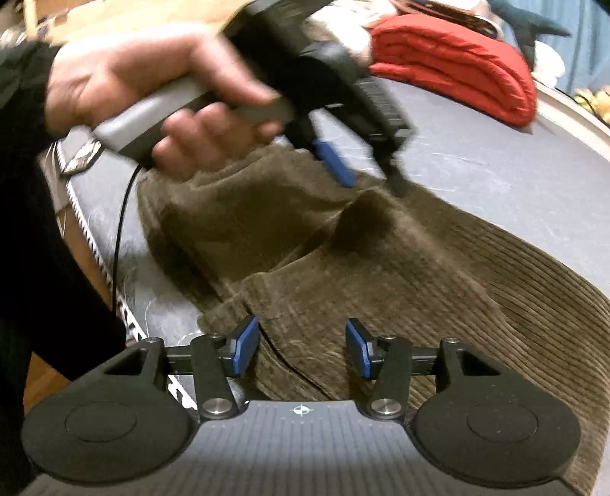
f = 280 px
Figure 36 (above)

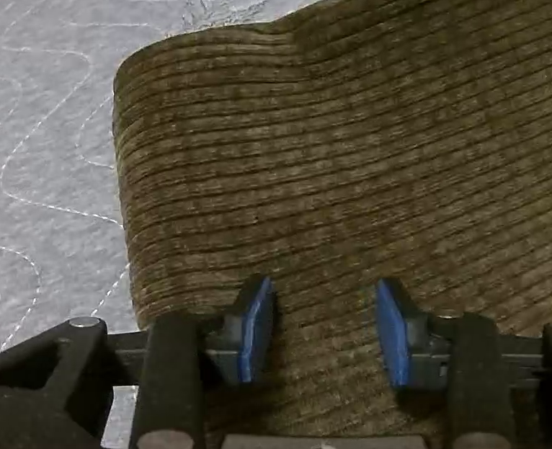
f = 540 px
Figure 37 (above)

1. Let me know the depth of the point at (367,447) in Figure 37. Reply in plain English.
The distance between the lens and the point at (367,447) in Figure 37 is 6.8cm.
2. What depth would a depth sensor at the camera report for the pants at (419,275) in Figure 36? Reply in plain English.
The scene depth at the pants at (419,275) in Figure 36 is 22.8cm.
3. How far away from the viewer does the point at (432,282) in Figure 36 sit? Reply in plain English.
The camera is separated from the point at (432,282) in Figure 36 by 22.4cm.
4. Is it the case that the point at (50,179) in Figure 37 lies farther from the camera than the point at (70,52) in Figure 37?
No.
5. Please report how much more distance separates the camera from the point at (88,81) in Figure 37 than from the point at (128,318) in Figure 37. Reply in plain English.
Relative to the point at (128,318) in Figure 37, the point at (88,81) in Figure 37 is further back by 9.4cm.
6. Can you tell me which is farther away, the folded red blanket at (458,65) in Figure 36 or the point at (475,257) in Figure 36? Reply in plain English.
Seen from the camera, of the folded red blanket at (458,65) in Figure 36 and the point at (475,257) in Figure 36 the further one is the folded red blanket at (458,65) in Figure 36.
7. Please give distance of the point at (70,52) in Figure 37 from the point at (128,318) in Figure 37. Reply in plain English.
The distance from the point at (70,52) in Figure 37 to the point at (128,318) in Figure 37 is 21.7cm.
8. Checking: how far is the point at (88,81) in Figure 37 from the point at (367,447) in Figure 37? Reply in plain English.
From the point at (88,81) in Figure 37 to the point at (367,447) in Figure 37 it is 32.8cm.
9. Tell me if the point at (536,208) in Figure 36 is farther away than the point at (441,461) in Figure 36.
Yes.
